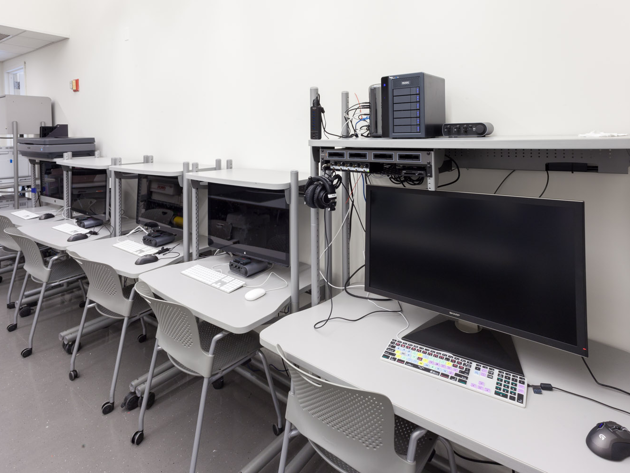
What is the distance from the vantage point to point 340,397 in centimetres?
110

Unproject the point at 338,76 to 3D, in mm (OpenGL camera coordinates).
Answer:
(126, 848, -2027)

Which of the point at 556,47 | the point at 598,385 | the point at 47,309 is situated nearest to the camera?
the point at 598,385

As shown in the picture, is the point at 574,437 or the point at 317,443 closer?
the point at 574,437

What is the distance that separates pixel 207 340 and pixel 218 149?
1419 millimetres

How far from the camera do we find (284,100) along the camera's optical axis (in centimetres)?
229

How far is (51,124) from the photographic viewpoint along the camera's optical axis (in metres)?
4.70

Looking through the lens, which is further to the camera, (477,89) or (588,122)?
(477,89)

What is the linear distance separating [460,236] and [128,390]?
85.4 inches

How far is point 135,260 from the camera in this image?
2.40m

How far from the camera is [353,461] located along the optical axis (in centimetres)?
116

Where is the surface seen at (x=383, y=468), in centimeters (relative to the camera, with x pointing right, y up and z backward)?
(20, -68, -111)

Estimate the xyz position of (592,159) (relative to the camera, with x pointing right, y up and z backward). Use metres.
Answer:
(0.96, 0.26, -1.30)

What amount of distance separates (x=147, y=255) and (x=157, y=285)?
1.75ft

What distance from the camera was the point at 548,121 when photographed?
1439 millimetres

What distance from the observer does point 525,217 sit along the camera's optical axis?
1230mm

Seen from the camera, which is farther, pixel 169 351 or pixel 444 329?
pixel 169 351

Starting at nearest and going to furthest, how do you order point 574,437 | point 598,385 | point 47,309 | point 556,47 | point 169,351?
point 574,437 < point 598,385 < point 556,47 < point 169,351 < point 47,309

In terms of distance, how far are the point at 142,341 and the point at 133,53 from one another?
246 centimetres

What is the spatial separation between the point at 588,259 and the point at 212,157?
2.39 m

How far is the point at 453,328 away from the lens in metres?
1.51

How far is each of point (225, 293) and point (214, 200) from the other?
2.41ft

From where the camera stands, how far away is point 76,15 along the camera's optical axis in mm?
4039
